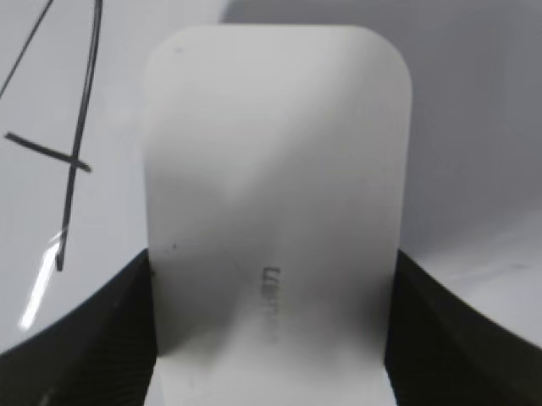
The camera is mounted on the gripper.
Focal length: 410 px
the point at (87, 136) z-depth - 17.5 centimetres
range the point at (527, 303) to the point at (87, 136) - 17.9 centimetres
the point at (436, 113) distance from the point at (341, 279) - 6.8 centimetres
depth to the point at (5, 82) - 17.7 centimetres
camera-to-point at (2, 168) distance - 19.0 centimetres
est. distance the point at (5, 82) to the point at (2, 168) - 3.9 centimetres
